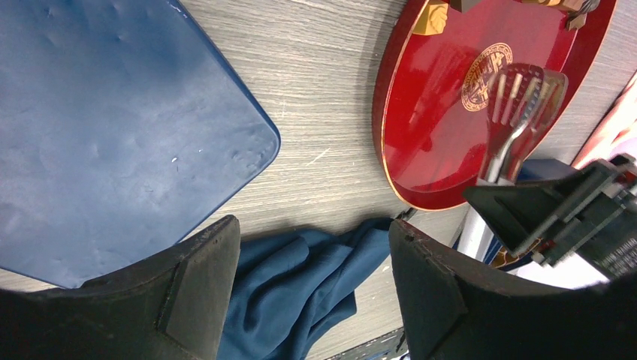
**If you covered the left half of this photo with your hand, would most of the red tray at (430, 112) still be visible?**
Yes

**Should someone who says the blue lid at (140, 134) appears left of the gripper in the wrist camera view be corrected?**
No

